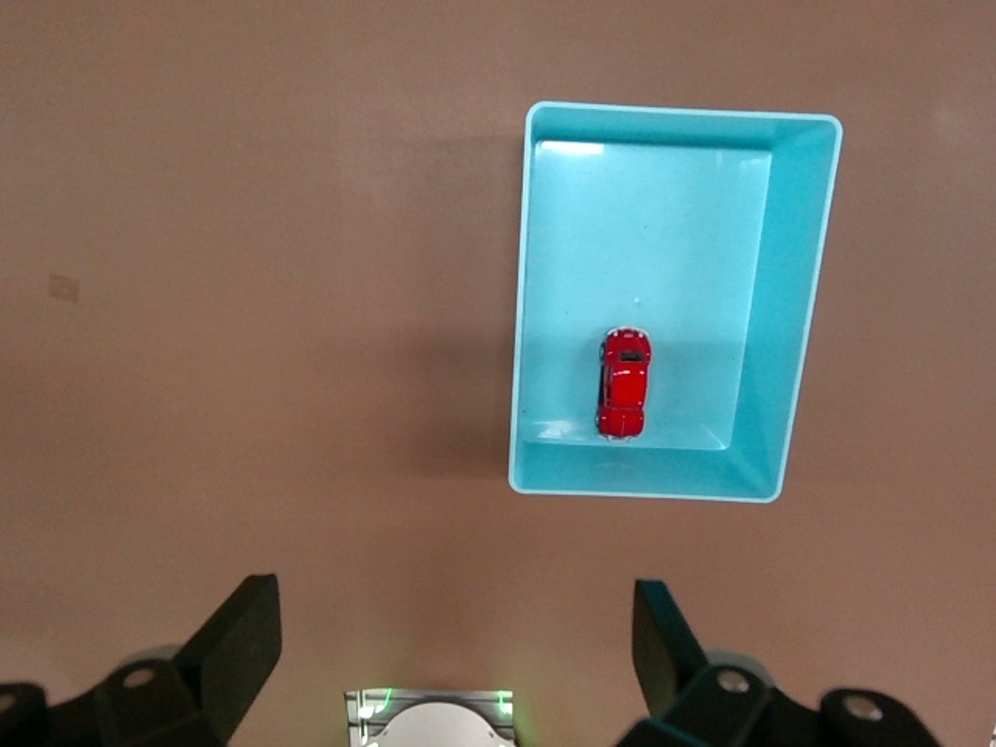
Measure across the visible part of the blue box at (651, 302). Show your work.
Real span: about 25.7 cm
Edge pixels: (519, 296), (811, 310)
Apparent span = sqrt((811 - 519)^2 + (310 - 296)^2) = 292 px
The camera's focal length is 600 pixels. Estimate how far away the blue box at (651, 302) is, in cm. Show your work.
Distance = focal length * real span / apparent span = 600 * 25.7 / 292 = 52.8 cm
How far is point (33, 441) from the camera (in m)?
0.630
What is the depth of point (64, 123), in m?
0.555
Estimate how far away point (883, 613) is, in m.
0.670
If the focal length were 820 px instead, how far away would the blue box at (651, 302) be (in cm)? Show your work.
Distance = focal length * real span / apparent span = 820 * 25.7 / 292 = 72.2 cm
